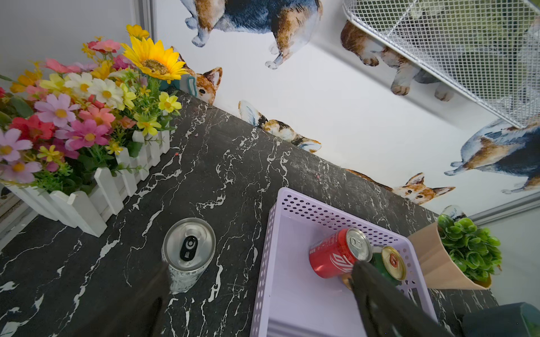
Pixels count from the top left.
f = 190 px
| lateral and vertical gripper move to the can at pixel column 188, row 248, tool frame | left 8.1 centimetres, then down 7.9 centimetres |
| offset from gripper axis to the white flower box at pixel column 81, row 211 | left 22.6 centimetres, then down 6.6 centimetres |
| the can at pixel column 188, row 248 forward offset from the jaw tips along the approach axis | 8.1 centimetres |
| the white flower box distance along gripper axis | 12.1 centimetres |
